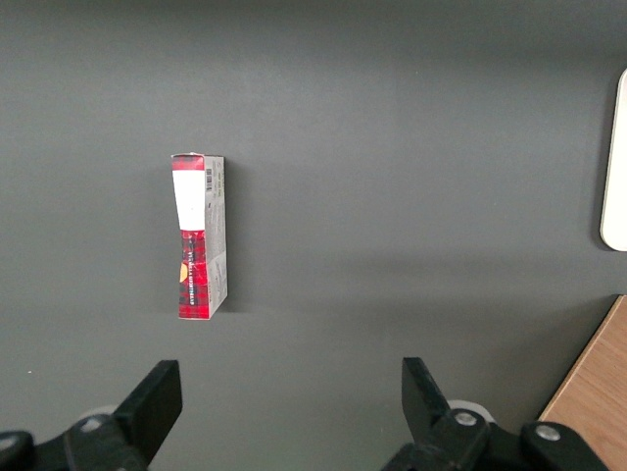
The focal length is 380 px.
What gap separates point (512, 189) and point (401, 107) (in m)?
0.197

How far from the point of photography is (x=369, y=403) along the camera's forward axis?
0.604 metres

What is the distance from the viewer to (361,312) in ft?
1.883

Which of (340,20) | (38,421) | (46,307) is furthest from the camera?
(38,421)

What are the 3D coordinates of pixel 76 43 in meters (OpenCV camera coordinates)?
(-0.316, -0.260, 0.499)

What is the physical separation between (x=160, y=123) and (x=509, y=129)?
47.9 centimetres

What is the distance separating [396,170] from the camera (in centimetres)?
53.0

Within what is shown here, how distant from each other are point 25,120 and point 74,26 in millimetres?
144

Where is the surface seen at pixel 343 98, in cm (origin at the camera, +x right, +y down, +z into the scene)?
(3.7, -19.1, 51.2)

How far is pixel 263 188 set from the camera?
0.535 meters

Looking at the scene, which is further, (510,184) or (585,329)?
(585,329)

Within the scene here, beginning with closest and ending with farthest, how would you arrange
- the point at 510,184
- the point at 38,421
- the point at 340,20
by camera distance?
the point at 340,20 → the point at 510,184 → the point at 38,421

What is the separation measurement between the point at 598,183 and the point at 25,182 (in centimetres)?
80.8

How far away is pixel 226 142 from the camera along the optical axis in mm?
522

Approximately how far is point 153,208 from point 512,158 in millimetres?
511

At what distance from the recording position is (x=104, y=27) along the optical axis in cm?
49.6

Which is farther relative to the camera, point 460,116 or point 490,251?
point 490,251

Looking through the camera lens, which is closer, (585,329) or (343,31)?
(343,31)

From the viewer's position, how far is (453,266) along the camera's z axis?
55.7 centimetres

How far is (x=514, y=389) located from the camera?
599 mm

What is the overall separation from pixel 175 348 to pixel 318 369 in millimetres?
224

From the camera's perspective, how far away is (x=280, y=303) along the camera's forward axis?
570 millimetres

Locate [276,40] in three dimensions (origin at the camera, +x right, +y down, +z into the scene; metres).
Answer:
(-0.052, -0.263, 0.499)
